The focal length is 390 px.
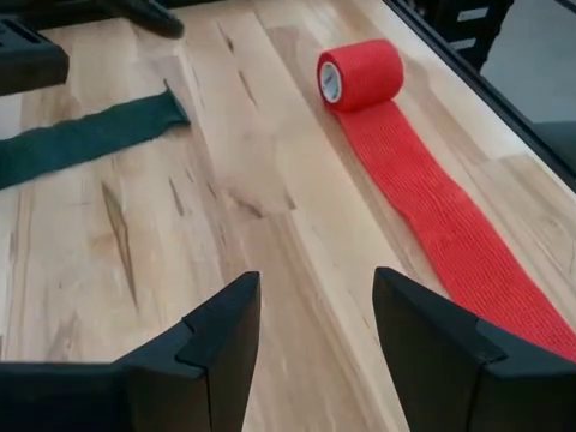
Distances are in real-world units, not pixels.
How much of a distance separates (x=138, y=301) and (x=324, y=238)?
0.118 m

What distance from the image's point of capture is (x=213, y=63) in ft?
1.188

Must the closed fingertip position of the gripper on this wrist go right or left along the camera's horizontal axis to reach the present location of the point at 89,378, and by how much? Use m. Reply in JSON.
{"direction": "left", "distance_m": 0.027}

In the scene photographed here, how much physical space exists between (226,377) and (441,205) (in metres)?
0.231

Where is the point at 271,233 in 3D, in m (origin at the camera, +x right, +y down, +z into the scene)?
(-0.010, 0.011, 0.251)

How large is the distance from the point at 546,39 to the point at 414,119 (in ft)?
7.769

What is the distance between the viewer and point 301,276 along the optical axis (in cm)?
23.2

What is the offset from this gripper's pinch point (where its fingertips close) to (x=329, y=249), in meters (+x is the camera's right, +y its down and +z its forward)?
(0.016, 0.001, 0.134)

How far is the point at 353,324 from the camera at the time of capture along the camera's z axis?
0.704ft

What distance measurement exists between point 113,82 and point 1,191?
13.5cm

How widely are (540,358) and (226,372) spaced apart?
0.159 ft

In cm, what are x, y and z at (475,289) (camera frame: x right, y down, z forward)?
(10.9, 4.3, 22.5)

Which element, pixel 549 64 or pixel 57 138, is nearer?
pixel 57 138

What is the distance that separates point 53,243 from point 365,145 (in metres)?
0.224

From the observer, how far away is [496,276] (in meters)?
0.230

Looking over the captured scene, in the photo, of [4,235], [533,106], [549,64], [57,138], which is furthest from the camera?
[549,64]

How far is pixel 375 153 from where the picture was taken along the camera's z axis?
28.9 cm

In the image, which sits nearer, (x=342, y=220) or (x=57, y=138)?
(x=342, y=220)

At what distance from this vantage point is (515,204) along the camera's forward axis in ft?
0.861

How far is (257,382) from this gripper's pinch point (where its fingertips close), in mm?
112

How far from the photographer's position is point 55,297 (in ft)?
0.737

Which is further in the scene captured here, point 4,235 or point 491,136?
point 491,136

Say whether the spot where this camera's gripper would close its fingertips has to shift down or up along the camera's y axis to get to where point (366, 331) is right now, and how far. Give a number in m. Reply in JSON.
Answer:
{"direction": "down", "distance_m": 0.043}

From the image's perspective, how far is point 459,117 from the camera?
31.6 cm

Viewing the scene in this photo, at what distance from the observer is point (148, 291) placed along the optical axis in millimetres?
227

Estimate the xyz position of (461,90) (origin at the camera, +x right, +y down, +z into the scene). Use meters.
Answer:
(0.150, -0.109, 0.337)

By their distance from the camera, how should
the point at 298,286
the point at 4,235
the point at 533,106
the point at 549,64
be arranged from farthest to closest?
the point at 549,64, the point at 533,106, the point at 4,235, the point at 298,286
